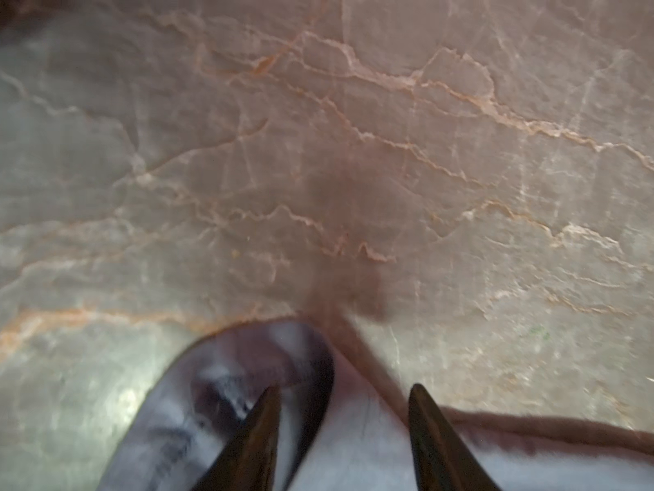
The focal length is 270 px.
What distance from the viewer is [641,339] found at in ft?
0.439

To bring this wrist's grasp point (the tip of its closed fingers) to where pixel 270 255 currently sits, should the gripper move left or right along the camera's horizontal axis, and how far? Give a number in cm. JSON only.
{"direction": "left", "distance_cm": 2.6}

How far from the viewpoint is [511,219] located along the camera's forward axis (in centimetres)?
11.6

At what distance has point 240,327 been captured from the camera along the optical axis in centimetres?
10.8

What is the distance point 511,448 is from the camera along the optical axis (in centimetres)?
12.6

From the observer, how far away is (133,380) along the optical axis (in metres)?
0.105

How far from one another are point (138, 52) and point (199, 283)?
2.88 inches

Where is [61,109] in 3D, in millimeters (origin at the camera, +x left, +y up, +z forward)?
(83, 40, 92)

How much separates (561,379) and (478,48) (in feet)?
0.489

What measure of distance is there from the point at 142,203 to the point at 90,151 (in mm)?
21

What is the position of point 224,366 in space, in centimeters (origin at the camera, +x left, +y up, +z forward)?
(3.8, -4.2, 10.6)

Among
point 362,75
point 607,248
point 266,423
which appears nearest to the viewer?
point 266,423

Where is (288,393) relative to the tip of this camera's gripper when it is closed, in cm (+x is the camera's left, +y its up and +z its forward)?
(2.0, -0.3, 1.4)

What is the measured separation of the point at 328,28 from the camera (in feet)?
0.321

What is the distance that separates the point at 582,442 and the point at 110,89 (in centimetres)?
25.3

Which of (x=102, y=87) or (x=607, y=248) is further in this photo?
(x=607, y=248)

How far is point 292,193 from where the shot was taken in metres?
0.104

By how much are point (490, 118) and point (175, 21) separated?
11.9 cm

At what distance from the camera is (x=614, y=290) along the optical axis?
12.8cm

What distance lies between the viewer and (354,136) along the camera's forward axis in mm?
104

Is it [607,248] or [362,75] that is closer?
[362,75]

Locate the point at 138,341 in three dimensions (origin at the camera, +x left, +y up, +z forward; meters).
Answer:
(0.067, -0.032, 0.104)

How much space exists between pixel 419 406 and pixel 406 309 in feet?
0.132

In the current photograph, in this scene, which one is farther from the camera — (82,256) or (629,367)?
(629,367)

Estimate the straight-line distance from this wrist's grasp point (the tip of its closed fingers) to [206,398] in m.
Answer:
0.051

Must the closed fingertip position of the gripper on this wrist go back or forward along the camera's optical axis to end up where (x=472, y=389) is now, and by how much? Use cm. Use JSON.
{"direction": "forward", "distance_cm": 3.0}

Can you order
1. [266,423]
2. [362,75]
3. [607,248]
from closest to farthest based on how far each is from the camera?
1. [266,423]
2. [362,75]
3. [607,248]
